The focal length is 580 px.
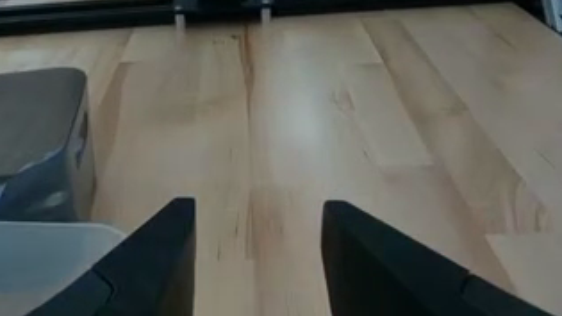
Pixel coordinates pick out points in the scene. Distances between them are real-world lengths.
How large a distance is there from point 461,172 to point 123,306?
38.9 cm

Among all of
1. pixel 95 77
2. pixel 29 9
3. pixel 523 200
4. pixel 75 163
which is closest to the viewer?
pixel 75 163

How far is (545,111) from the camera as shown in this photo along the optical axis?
503 millimetres

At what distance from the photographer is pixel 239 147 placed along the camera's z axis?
46.1 centimetres

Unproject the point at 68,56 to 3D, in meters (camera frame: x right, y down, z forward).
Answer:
(-0.246, -0.118, 0.643)

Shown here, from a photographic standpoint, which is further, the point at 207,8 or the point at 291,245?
the point at 207,8

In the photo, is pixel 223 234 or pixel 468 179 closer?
pixel 223 234

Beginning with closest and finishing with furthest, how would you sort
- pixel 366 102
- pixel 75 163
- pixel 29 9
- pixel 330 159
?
pixel 75 163, pixel 330 159, pixel 366 102, pixel 29 9

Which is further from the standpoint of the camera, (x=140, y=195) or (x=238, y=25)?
(x=238, y=25)

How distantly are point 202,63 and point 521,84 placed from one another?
0.311 m

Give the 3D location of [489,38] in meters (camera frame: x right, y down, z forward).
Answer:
(0.224, -0.130, 0.648)

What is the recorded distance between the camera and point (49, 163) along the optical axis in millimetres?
310

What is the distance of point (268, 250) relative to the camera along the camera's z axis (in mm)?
358

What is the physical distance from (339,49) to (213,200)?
0.980 feet

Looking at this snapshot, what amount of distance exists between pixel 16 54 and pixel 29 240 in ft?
1.525

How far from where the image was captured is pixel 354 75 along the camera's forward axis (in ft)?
1.883

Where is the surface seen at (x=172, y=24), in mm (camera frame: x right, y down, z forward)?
(-142, -173, 730)

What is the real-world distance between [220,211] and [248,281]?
70 millimetres

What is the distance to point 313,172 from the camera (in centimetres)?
42.9

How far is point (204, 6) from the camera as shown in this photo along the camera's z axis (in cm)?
71.4

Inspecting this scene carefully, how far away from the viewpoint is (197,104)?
0.529 meters

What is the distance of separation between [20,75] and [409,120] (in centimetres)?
30.8

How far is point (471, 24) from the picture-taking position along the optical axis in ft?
2.263
